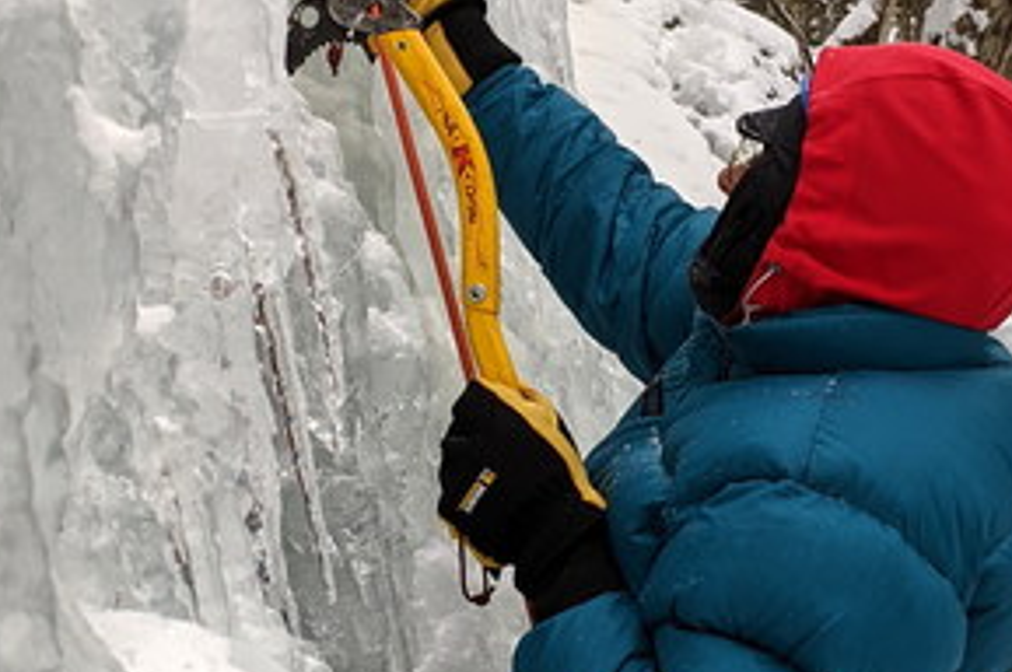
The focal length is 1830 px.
Prompt: Jaw opening for the black glove at column 523, row 498? Reply in plain English.
Response: That'd be about 10 cm.

